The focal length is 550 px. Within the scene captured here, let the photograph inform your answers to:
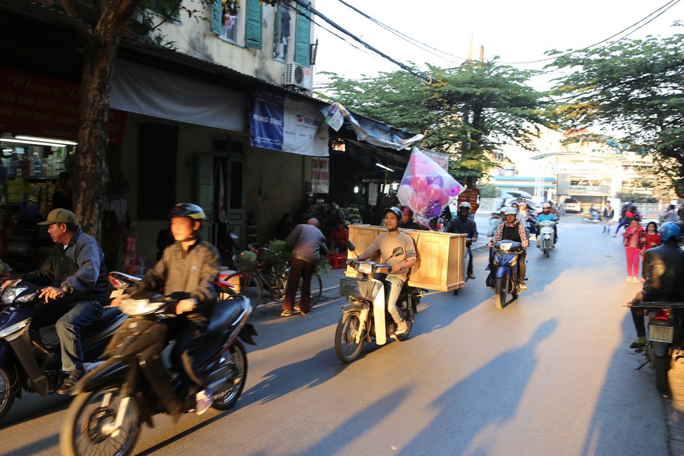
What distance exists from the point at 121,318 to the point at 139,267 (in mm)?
5410

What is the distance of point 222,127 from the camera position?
963 cm

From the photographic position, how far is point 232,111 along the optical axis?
9.89m

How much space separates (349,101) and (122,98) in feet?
51.1

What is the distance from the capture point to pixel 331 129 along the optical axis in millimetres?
13202

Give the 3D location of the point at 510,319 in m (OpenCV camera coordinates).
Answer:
(2.65, 1.45, 8.55)

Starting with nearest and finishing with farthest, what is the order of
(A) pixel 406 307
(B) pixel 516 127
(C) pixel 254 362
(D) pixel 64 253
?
(D) pixel 64 253 → (C) pixel 254 362 → (A) pixel 406 307 → (B) pixel 516 127

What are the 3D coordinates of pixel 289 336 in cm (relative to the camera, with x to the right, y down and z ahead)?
(-70, 144, 724)

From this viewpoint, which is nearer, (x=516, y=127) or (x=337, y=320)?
(x=337, y=320)

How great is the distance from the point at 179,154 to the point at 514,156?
69337 millimetres

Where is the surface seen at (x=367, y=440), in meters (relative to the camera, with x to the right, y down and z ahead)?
(0.19, 1.60, 4.10)

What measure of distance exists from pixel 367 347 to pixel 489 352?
1.51 m

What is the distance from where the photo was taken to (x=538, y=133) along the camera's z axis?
72.2 feet

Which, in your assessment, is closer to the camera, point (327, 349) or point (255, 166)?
point (327, 349)

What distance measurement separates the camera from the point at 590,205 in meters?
62.7

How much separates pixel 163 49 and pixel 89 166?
2450 millimetres

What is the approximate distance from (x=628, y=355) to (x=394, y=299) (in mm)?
2971

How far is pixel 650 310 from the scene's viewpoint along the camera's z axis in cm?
559

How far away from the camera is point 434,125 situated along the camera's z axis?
21974 millimetres

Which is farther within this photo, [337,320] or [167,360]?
[337,320]

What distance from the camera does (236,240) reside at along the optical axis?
34.4 feet

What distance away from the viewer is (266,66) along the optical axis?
588 inches

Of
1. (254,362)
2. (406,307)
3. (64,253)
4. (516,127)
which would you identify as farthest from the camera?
(516,127)
